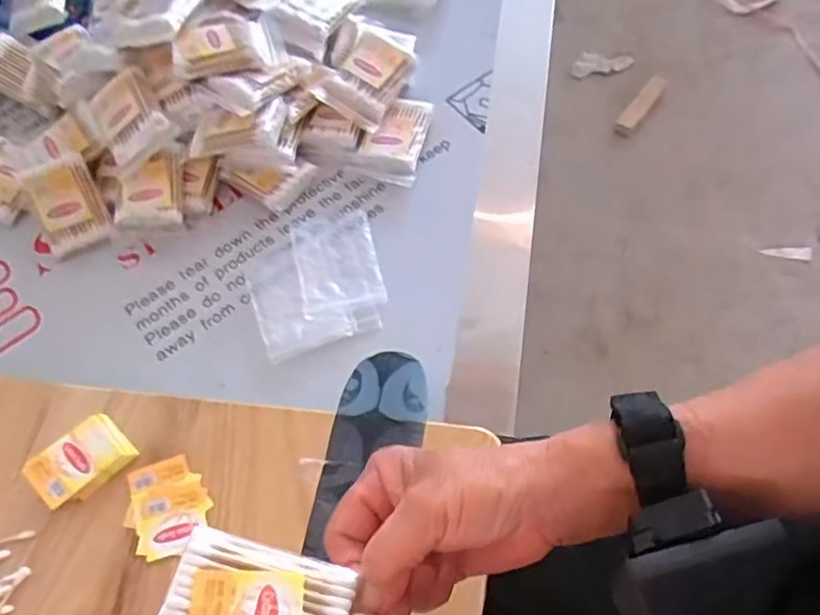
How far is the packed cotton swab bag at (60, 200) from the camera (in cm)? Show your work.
Endpoints: (47, 162), (87, 248)
True span ≈ 8.1 cm
Span in pixels = √((87 - 47)² + (248 - 162)²) = 95 px
Focal length ≈ 660 px
Depth = focal length · true span / span in pixels = 660 · 8.1 / 95 = 56.3 cm
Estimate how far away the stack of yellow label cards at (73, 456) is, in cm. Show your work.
Endpoints: (35, 494), (122, 432)
True span ≈ 7.0 cm
Span in pixels = √((122 - 35)² + (494 - 432)²) = 107 px
Depth = focal length · true span / span in pixels = 660 · 7.0 / 107 = 43.2 cm
